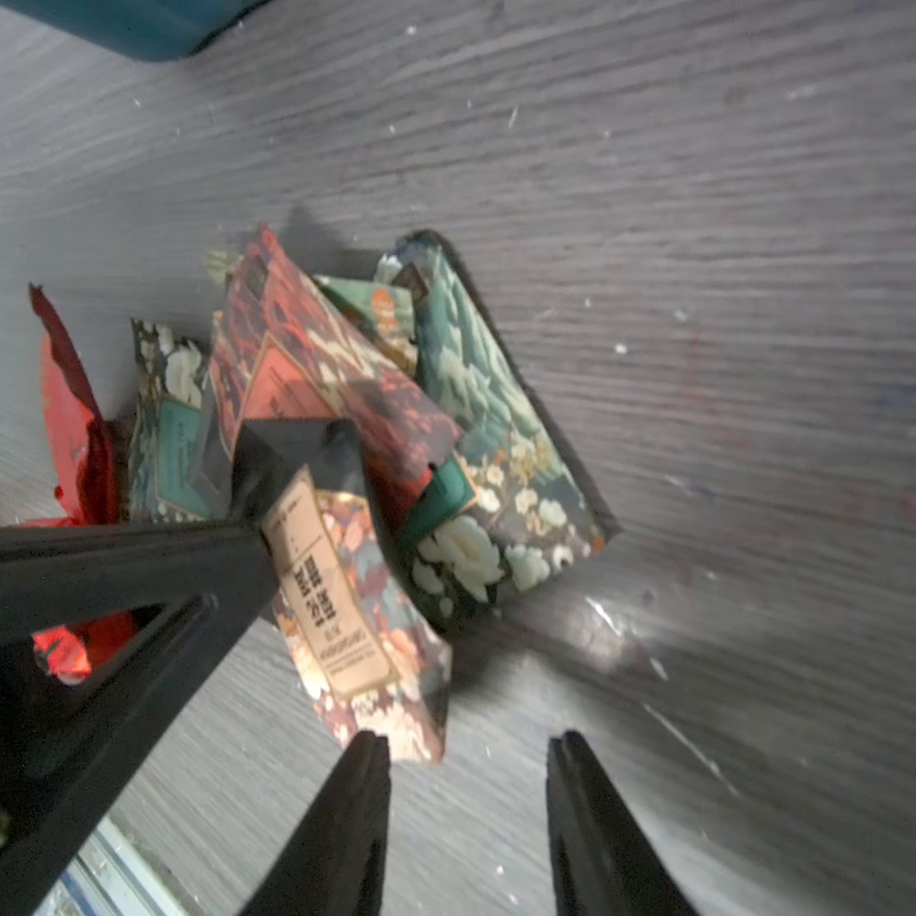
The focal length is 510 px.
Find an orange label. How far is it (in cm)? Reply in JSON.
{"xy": [332, 621], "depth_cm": 12.0}
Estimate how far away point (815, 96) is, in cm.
7.8
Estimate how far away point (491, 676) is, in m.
0.123
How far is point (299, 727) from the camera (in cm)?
16.8
